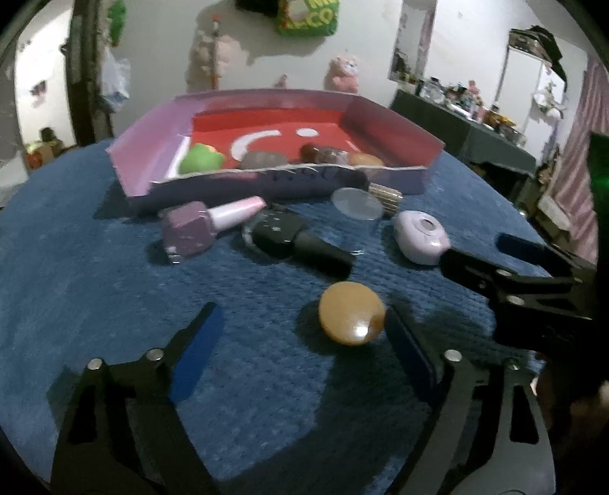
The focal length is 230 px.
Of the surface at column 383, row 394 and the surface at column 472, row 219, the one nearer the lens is the surface at column 383, row 394.
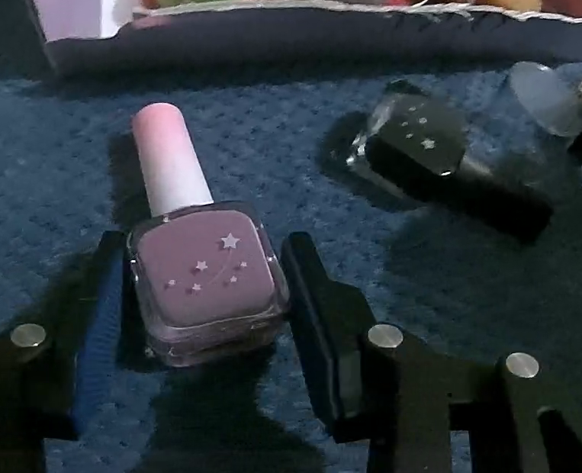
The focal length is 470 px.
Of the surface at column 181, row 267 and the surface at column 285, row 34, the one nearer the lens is the surface at column 181, row 267.
